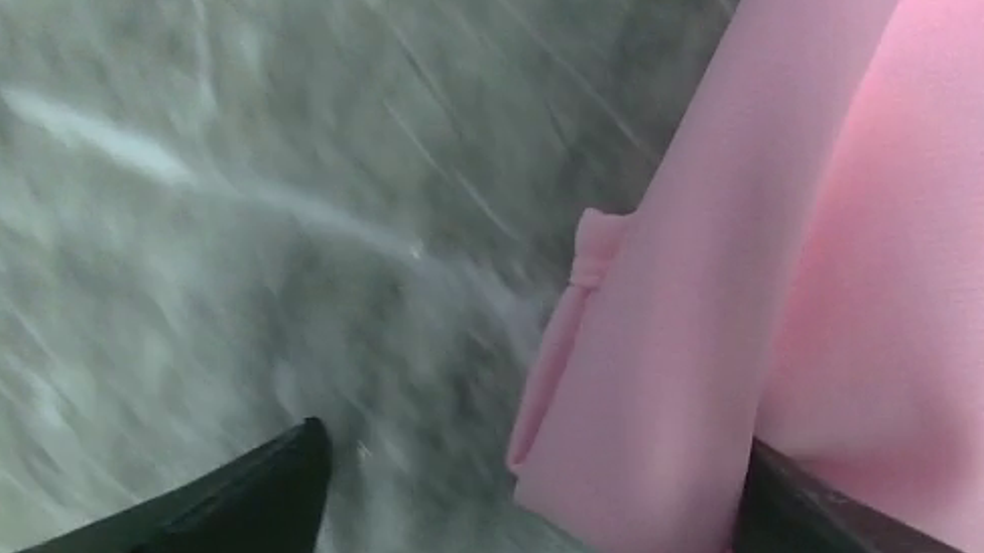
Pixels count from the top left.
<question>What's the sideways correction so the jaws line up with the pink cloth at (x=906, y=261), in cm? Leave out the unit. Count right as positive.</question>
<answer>+6.8</answer>
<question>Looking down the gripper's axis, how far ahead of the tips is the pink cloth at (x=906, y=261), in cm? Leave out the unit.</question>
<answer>2.1</answer>
